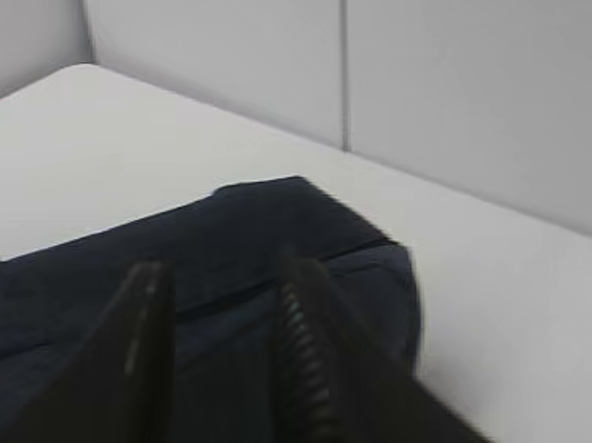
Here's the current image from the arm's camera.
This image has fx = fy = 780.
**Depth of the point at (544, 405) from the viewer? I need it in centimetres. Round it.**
~48cm

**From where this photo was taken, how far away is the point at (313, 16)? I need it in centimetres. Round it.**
~66cm

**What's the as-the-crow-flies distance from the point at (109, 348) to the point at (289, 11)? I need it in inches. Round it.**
~24in

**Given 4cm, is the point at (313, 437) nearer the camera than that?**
No

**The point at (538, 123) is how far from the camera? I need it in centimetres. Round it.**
~57cm

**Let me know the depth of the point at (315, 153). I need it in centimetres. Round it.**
~74cm

